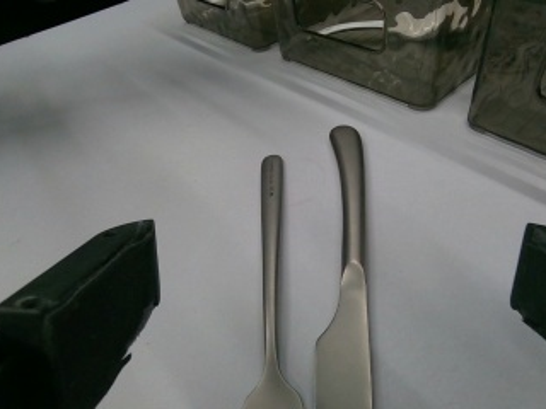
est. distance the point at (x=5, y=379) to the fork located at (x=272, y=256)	12.9 centimeters
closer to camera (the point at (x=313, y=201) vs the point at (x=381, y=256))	the point at (x=381, y=256)
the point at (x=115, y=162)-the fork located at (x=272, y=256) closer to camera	the fork located at (x=272, y=256)
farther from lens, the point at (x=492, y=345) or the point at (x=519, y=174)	the point at (x=519, y=174)
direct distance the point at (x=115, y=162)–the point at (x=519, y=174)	25.2 centimeters
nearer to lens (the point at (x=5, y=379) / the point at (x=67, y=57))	the point at (x=5, y=379)
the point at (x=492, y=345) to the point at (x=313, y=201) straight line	10.6 centimeters
